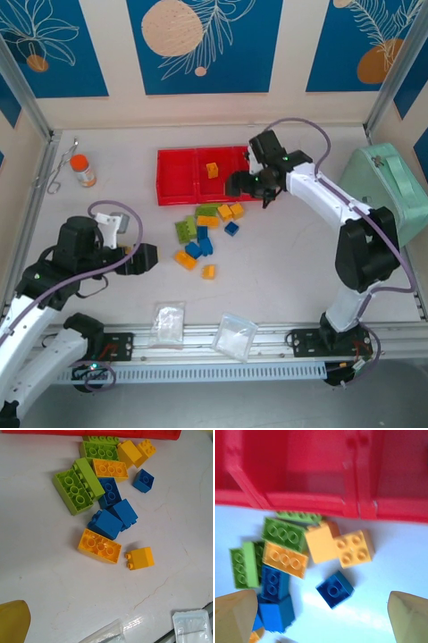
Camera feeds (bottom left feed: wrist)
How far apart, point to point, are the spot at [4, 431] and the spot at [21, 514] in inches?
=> 4.4
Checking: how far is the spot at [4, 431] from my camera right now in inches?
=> 10.4
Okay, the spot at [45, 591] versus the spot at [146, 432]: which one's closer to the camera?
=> spot at [45, 591]
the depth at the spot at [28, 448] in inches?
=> 11.6
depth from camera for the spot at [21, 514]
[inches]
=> 10.5
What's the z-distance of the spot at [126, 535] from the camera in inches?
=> 13.2
